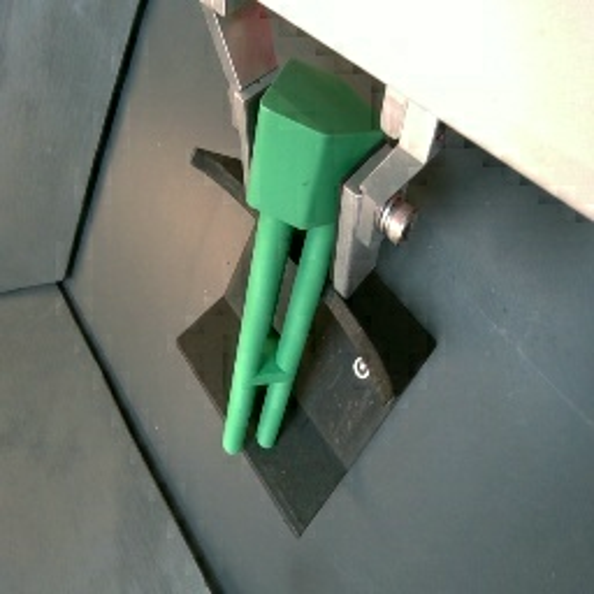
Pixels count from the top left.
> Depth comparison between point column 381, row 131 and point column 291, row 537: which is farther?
The farther one is point column 291, row 537.
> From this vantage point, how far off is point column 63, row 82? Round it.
About 12 inches from the camera.
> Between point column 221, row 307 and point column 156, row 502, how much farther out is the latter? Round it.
Just about 2 inches.
